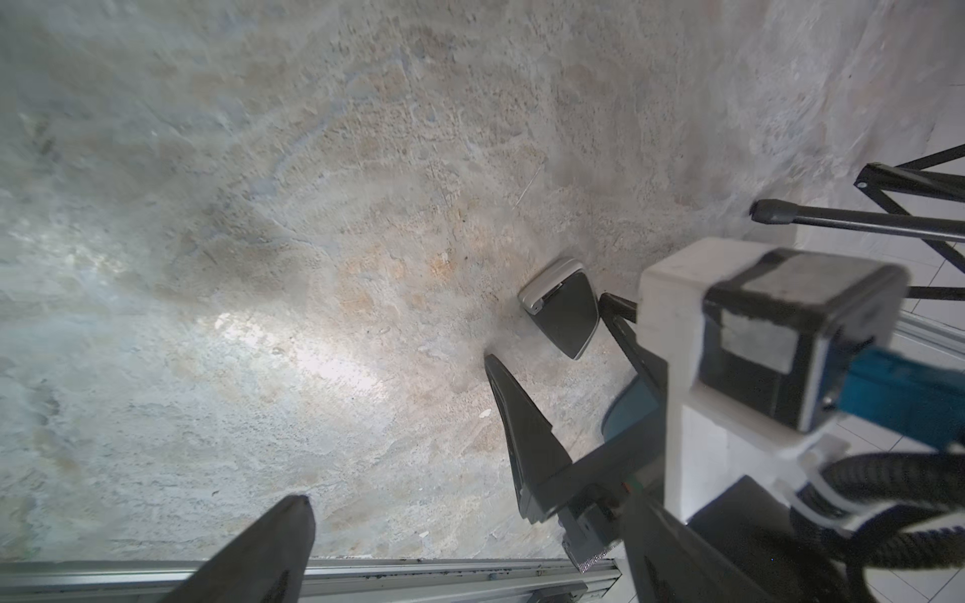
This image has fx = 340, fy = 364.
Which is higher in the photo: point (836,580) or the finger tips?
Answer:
The finger tips
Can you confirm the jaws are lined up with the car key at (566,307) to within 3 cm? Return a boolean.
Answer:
False
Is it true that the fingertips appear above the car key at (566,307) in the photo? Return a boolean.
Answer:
False
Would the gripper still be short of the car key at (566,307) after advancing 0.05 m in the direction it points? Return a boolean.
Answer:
True
